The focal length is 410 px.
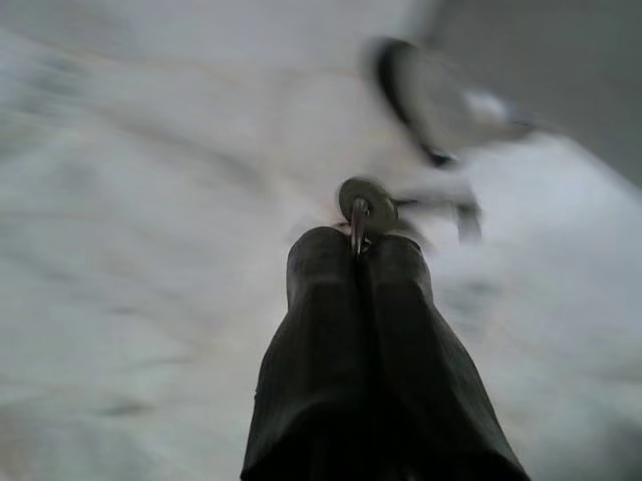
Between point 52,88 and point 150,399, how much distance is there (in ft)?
2.058

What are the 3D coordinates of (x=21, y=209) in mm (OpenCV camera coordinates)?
(-569, -52, 749)

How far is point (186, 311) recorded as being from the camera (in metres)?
0.770

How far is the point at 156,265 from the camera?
29.47 inches

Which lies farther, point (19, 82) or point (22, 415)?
point (22, 415)

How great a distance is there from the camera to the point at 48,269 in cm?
77.3

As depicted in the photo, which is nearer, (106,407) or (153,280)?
(153,280)

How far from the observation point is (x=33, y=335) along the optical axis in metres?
0.821

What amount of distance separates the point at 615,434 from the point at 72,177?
114.2 centimetres

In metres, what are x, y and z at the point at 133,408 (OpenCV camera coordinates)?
(-0.412, 0.365, 0.859)

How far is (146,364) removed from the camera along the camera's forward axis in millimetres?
815

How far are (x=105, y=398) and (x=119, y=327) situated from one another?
0.620 ft

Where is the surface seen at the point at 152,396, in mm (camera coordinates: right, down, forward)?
(-363, 332, 841)

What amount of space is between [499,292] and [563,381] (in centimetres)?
25.5

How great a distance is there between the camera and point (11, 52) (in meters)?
0.696

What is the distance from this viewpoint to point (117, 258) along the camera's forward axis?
753 mm

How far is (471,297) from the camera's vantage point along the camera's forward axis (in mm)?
683

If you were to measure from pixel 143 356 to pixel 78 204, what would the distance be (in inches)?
12.59

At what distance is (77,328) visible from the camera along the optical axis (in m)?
0.805

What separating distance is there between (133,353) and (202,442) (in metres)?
0.253

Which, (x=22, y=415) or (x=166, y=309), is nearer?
(x=166, y=309)
